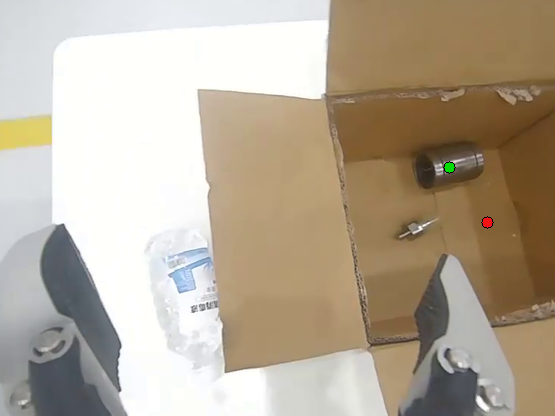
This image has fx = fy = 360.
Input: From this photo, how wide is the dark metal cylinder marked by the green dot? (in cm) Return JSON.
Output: {"answer_cm": 5.1}
